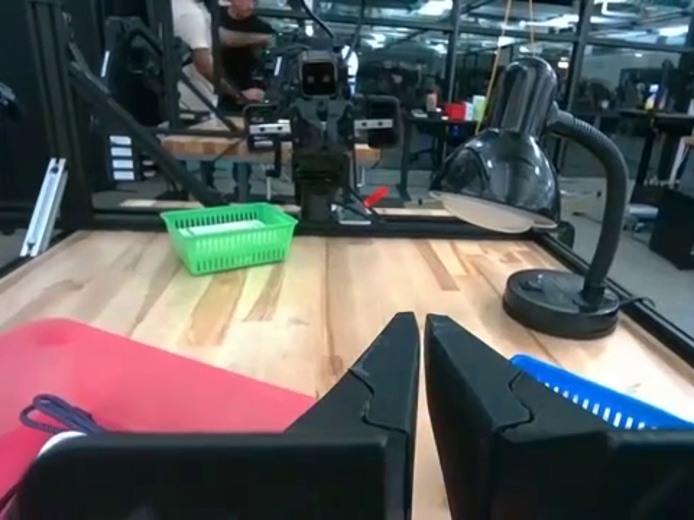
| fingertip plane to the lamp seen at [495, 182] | 330 mm |
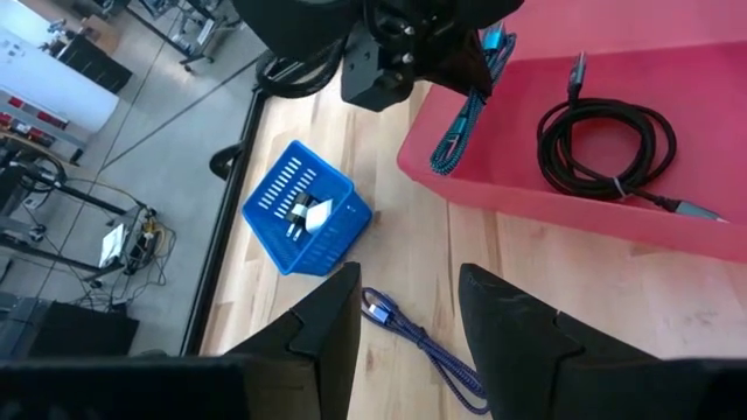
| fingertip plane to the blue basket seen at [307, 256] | 239 mm |
